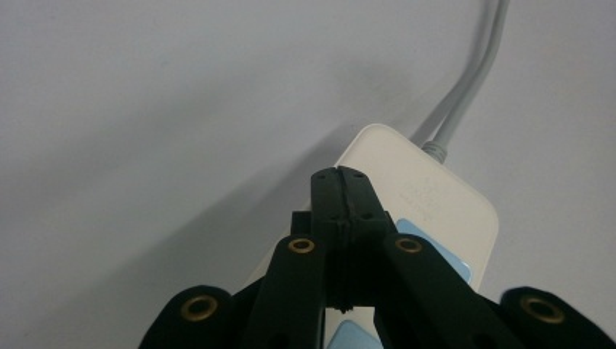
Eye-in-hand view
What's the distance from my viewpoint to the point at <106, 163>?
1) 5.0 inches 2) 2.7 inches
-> 1)
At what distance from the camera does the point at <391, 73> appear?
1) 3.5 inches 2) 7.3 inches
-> 2)
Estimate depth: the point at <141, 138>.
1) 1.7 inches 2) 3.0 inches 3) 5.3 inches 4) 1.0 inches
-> 3)
